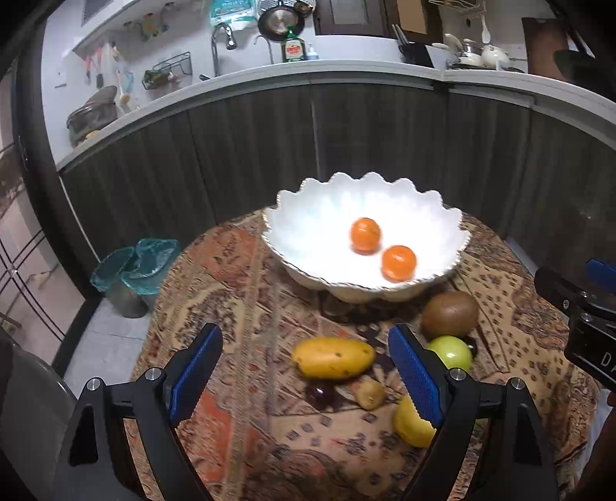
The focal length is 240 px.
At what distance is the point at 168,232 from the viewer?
34.42 inches

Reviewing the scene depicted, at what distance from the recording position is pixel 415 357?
0.249ft

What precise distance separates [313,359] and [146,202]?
0.935 m

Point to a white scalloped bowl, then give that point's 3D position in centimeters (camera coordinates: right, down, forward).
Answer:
(308, 231), at (0.4, -4.7, 36.7)

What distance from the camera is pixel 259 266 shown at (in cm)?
33.9

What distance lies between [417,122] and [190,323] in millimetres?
810

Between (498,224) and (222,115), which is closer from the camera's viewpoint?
(498,224)

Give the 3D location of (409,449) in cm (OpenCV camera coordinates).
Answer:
(8.6, 15.6, 13.7)

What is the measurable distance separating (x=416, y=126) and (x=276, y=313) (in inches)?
28.61

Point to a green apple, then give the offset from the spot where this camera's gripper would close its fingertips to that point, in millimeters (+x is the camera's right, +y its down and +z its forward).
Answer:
(452, 353), offset (125, 43, 32)

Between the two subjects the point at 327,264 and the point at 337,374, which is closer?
the point at 337,374

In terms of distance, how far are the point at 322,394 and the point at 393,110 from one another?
76.2cm

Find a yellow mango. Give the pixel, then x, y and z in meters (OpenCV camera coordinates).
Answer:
(333,357), at (0.023, 0.078, 0.181)

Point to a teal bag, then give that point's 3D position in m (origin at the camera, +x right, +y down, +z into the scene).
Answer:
(135,270), at (-0.698, 0.035, 0.790)

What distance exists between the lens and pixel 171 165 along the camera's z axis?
69.6cm

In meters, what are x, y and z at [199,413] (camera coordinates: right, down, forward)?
(-0.101, 0.145, 0.176)

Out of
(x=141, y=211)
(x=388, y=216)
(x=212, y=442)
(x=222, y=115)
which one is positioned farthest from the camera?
(x=141, y=211)

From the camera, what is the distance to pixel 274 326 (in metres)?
0.257

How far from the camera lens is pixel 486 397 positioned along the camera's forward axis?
0.050 m

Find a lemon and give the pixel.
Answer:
(414, 424)

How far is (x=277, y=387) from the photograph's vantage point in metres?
0.200

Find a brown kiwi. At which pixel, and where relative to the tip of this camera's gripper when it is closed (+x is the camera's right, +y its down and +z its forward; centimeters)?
[449,314], offset (13.7, 1.5, 6.2)

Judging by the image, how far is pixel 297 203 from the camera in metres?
0.381
